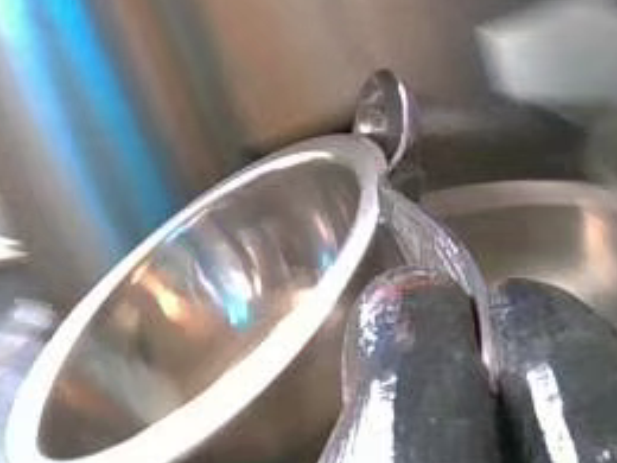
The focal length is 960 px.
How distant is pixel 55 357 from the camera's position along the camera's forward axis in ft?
0.74

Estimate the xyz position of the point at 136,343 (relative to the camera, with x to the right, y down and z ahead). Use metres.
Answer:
(-0.041, 0.027, 0.232)

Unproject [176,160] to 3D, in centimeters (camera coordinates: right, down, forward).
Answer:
(-5.4, -3.0, 39.9)

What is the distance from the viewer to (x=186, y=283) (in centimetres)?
23.6

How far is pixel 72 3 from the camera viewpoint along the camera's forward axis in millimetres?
380

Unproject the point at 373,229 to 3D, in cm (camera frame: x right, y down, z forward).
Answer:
(1.2, -0.1, 17.5)

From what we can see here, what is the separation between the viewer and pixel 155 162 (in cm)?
39.7

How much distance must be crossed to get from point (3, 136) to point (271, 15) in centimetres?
18.1

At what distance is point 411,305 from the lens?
0.09 m

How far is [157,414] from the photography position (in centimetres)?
22.5

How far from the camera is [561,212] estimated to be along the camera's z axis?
0.802 feet

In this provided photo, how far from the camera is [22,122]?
39.0cm

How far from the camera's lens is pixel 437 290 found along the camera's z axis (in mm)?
89

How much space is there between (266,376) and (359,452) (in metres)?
0.11

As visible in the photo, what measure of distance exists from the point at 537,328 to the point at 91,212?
33.7 cm

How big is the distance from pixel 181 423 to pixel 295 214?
2.58 inches
